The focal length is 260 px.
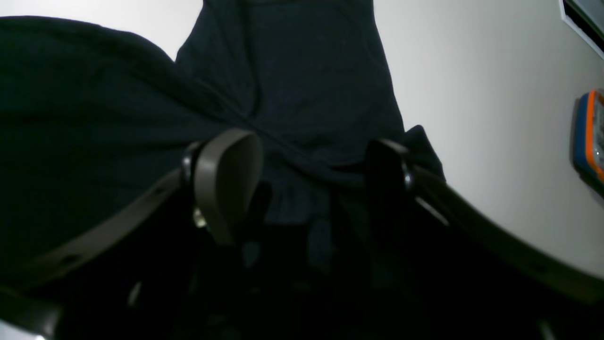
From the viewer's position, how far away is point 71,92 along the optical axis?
0.173 m

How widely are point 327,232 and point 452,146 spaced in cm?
15.7

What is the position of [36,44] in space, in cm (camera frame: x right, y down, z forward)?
(-17.7, -8.4, 16.8)

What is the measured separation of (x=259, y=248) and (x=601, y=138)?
0.394m

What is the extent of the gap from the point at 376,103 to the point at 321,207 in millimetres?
107

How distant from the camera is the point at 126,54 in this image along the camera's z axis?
18.0cm

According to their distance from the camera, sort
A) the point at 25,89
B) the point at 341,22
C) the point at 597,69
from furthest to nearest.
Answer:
the point at 597,69, the point at 341,22, the point at 25,89

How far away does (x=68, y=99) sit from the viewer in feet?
0.565

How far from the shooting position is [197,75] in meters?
0.192

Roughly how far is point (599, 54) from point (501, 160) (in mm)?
255

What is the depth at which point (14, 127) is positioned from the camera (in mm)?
163

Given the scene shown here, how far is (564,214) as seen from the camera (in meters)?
0.286

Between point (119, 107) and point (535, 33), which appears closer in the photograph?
point (119, 107)

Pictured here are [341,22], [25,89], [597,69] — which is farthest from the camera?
[597,69]

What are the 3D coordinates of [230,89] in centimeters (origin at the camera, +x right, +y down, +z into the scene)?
(-5.6, -6.3, 19.9)

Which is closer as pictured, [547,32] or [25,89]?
[25,89]

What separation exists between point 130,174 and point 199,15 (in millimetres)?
129

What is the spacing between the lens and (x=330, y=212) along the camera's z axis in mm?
202

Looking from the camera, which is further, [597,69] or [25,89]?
[597,69]

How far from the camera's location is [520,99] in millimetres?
285

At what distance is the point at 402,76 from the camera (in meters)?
0.244

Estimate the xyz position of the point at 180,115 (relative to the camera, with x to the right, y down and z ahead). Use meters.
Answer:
(-0.090, -0.040, 0.190)

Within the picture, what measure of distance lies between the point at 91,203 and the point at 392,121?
23.9cm
